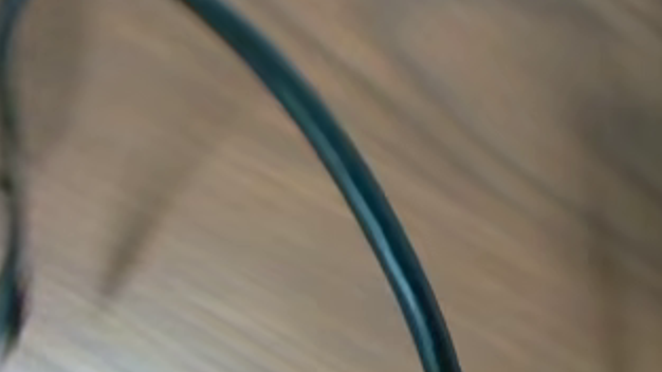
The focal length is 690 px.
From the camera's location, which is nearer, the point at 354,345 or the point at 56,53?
the point at 354,345

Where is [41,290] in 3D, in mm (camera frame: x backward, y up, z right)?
(-269, -39, -104)

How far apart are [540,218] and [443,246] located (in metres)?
0.04

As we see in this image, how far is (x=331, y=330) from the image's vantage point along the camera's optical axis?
262mm

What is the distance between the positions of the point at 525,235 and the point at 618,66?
8.3cm

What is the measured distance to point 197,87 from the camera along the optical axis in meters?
0.28

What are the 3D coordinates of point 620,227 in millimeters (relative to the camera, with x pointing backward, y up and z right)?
(-265, -16, 118)

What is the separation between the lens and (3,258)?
0.27 m

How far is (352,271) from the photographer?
0.872 feet

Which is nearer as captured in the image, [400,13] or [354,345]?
[354,345]

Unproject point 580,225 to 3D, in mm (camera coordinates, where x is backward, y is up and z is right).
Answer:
(-266, -16, 101)

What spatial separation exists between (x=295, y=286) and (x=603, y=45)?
0.16 m

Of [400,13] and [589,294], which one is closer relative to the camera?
[589,294]

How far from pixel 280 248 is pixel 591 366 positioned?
0.13 m

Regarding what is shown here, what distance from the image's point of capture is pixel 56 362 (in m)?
0.26

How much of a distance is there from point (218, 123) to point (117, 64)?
45 millimetres

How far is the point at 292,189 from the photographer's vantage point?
272mm

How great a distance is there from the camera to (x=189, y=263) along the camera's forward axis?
269 millimetres

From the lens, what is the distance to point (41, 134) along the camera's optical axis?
279 mm

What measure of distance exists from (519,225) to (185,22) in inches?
6.05

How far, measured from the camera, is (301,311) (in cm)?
26.4
